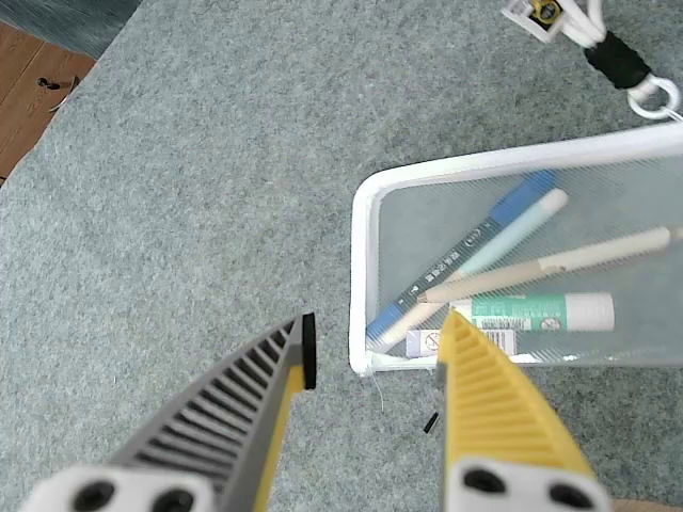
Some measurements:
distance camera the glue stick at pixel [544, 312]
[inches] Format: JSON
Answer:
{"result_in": 10.3}
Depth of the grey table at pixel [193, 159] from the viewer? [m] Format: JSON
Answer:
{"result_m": 0.390}
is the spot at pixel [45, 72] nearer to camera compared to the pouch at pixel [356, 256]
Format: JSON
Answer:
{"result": false}
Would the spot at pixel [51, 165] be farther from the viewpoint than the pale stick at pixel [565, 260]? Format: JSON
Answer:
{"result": true}
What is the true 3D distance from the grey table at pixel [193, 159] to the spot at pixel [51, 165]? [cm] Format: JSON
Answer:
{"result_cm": 15.9}
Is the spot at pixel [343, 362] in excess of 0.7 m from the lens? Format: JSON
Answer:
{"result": false}
